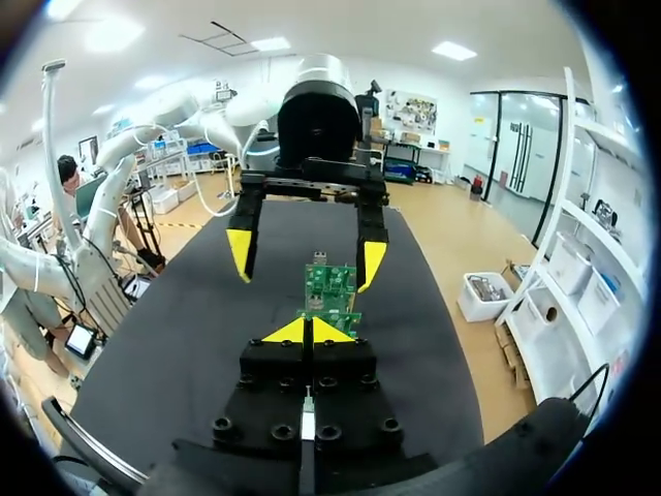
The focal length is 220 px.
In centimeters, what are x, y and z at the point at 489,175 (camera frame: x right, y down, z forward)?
(333.0, -130.9, 314.7)

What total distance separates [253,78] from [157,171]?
10.593 feet

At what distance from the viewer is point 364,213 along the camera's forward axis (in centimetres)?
18.4

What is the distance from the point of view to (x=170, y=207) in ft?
8.879

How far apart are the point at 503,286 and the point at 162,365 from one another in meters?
1.869

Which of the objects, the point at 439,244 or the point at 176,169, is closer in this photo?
the point at 439,244

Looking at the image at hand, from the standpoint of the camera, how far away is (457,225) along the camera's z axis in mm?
2335

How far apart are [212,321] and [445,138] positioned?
487.8 centimetres

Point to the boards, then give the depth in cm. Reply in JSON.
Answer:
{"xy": [331, 290], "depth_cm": 29.1}

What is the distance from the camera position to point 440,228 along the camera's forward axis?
2.268m

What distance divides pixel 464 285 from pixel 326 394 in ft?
5.225

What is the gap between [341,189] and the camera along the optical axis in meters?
0.203

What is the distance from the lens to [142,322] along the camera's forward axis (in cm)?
32.3

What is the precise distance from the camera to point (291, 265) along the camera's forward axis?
511 mm

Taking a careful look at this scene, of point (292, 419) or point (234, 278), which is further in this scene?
point (234, 278)

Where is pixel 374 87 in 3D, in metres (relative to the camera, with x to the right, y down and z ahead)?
(0.635, -1.749, 1.955)

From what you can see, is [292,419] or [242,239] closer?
[292,419]

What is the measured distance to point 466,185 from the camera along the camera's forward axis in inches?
142.73
